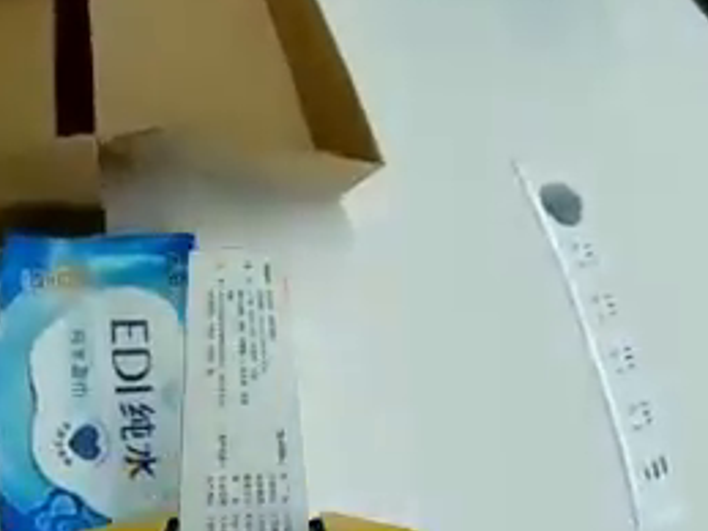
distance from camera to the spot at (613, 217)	44.6 centimeters
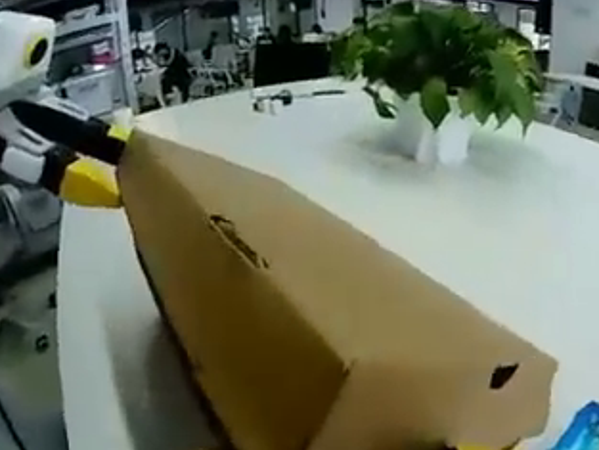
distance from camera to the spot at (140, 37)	553.5 centimeters
